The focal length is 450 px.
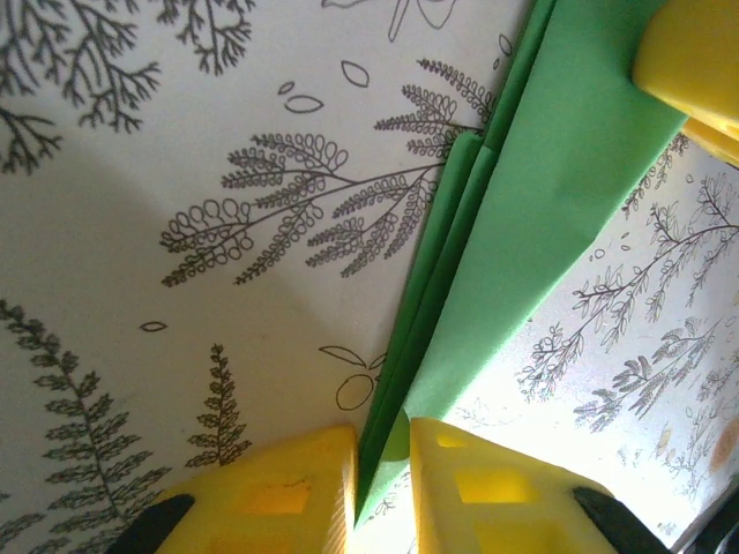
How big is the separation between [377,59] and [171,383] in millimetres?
61

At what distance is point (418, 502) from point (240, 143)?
0.07 metres

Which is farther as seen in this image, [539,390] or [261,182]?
[539,390]

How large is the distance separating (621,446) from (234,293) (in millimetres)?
175

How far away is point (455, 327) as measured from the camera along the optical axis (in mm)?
96

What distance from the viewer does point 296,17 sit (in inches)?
2.51

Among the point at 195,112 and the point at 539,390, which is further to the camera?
the point at 539,390

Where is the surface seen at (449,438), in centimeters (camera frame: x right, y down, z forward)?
(1.4, 2.9, 8.1)

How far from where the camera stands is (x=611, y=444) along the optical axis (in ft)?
0.56

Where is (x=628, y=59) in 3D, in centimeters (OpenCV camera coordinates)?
(5.3, -4.5, 9.3)

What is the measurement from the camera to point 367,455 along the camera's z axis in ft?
0.31

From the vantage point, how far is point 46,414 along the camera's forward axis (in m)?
0.06

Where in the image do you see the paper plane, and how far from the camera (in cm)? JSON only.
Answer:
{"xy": [543, 197], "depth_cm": 9.5}

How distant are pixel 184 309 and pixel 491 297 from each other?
62 millimetres

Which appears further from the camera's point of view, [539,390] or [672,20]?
[539,390]

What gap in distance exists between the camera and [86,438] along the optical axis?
0.06 metres

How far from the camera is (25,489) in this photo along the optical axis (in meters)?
0.06

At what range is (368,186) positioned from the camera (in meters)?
0.08
